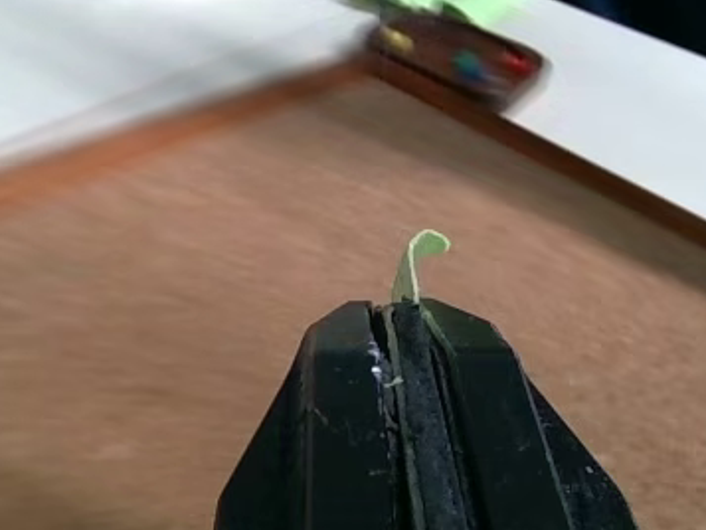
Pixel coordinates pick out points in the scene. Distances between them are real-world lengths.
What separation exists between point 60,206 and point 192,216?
1.57 inches

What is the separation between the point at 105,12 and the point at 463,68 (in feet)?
0.59

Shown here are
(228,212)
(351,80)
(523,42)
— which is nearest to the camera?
(228,212)

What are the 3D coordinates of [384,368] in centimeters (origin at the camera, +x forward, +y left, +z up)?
(7.5, -0.3, -1.0)

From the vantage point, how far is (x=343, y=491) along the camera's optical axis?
6.1 centimetres

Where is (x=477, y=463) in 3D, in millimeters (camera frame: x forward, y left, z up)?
(64, -10, -16)

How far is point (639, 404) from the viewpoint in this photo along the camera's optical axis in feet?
0.72

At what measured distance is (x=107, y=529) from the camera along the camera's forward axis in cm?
15.3

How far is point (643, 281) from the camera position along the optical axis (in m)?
0.27

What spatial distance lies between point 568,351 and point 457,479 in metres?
0.18

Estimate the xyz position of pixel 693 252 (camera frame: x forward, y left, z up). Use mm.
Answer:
(297, -127, 5)

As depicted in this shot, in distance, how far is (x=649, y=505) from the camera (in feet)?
0.63

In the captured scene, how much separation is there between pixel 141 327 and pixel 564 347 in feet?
0.40

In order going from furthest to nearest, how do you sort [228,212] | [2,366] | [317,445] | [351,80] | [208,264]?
[351,80], [228,212], [208,264], [2,366], [317,445]

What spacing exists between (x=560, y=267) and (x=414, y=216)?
0.05m

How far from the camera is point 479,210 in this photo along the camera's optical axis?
288 millimetres

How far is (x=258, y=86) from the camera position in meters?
0.32

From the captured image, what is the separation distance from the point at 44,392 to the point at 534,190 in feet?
0.67

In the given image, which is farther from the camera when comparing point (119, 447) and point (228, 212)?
point (228, 212)

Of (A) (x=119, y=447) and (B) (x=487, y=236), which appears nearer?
(A) (x=119, y=447)

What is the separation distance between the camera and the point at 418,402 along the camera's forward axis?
7.2cm

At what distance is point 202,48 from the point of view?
14.61 inches
